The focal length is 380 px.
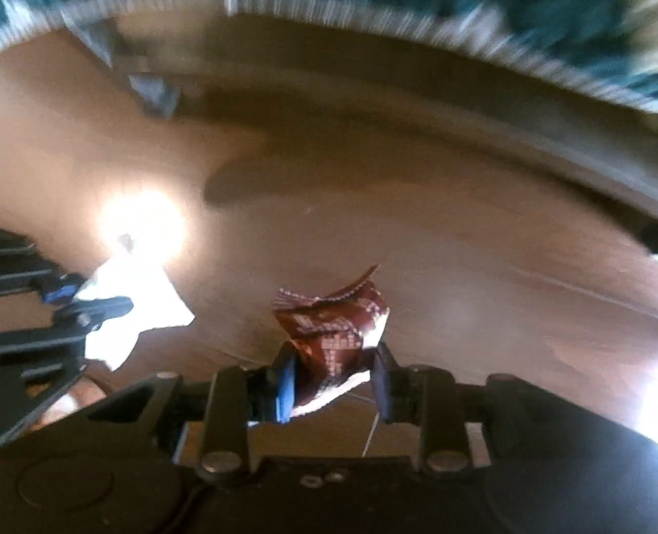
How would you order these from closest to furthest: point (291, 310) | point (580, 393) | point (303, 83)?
point (291, 310), point (303, 83), point (580, 393)

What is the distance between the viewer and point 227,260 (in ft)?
1.13

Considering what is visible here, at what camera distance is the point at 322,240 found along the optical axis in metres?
0.34

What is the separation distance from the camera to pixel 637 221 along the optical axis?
0.30m

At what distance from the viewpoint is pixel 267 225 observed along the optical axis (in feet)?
1.13

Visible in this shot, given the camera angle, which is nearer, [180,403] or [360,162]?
[180,403]

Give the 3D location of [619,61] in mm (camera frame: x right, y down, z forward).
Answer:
(107, -76, 96)

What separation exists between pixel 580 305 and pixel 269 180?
1.050 ft

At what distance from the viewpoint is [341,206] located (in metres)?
0.34

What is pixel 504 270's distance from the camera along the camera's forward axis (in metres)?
0.32

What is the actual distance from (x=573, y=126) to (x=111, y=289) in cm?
31.7

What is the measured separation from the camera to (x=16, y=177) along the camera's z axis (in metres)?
0.40

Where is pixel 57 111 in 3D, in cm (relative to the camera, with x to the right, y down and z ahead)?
(-37.7, -21.4, 39.9)

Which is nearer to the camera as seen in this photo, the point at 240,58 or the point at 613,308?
the point at 240,58

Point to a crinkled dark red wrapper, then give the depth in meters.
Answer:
[334,329], 0.122 meters

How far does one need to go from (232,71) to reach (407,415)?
259 mm

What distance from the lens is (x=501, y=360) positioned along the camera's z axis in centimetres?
31.0

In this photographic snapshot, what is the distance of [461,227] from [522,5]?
0.24 m
